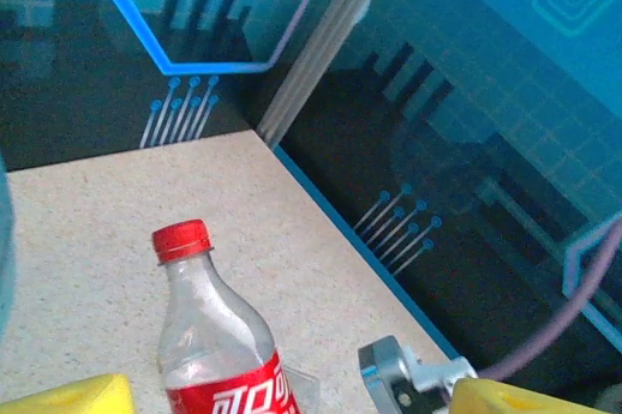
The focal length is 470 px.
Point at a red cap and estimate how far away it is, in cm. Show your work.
Position in the image: (183, 239)
Endpoints: (155, 247), (207, 232)
Size in the image = sqrt((207 - 155)^2 + (247 - 232)^2) = 54 px
Real size ≈ 2.8 cm
Depth = focal length * real size / size in the image = 470 * 2.8 / 54 = 24.4 cm
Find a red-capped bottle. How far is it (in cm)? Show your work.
Position in the image: (233, 405)
Endpoints: (166, 387), (276, 353)
Size in the image = sqrt((276 - 166)^2 + (387 - 353)^2) = 115 px
Real size ≈ 6.1 cm
Depth = focal length * real size / size in the image = 470 * 6.1 / 115 = 24.9 cm
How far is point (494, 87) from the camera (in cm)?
65.0
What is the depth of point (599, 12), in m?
0.553
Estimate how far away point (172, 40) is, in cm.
59.6
